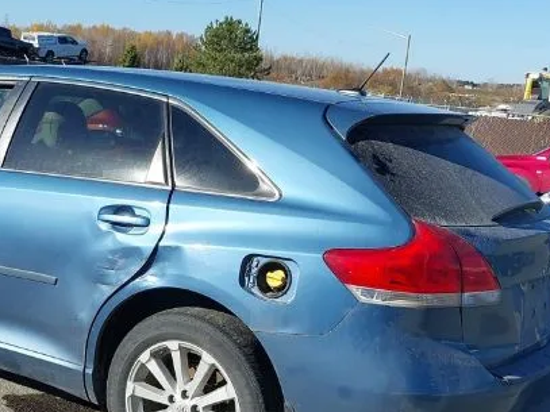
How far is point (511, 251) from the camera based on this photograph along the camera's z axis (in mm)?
3732

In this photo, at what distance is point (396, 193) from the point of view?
3.64 m

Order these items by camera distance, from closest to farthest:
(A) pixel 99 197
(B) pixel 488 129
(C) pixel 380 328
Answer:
(C) pixel 380 328 → (A) pixel 99 197 → (B) pixel 488 129

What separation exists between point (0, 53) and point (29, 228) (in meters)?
51.0

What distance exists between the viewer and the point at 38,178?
421cm

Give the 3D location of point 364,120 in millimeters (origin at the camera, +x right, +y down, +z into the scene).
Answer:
(348, -335, 3908)

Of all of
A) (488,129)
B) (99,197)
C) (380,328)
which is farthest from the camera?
(488,129)

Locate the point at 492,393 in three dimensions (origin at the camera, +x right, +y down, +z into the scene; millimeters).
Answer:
(788, 686, 3569)

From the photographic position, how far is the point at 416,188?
373 cm

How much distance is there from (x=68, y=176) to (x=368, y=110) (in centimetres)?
131

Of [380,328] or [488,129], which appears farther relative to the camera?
[488,129]

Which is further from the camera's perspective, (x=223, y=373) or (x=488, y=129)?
(x=488, y=129)

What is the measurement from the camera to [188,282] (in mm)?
3674

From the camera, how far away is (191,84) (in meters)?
4.16

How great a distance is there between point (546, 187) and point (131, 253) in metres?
11.3

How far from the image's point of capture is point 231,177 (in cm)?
381

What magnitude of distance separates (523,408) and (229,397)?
45.2 inches

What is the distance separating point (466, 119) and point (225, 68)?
112 feet

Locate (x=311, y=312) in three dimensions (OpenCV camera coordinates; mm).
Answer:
(129, 382, 3450)

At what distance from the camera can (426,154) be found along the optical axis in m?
4.01

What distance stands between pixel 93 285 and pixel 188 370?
1.80ft

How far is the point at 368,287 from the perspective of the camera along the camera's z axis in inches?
134
